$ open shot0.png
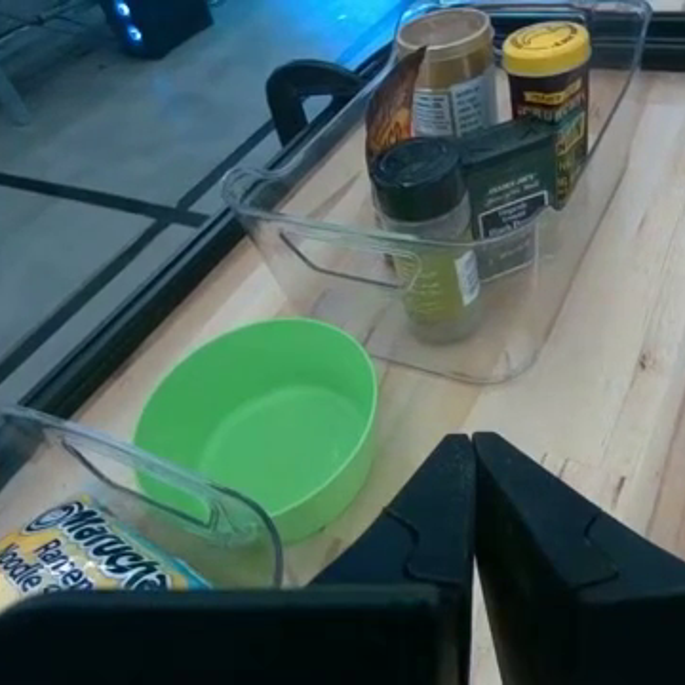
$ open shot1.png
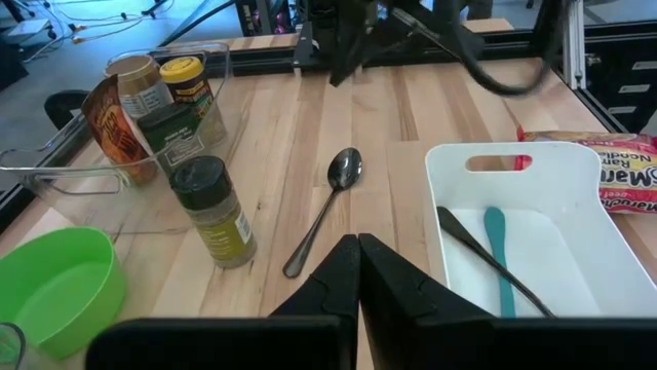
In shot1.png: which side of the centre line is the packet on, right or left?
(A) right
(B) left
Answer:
A
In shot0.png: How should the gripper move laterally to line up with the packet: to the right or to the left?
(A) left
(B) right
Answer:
A
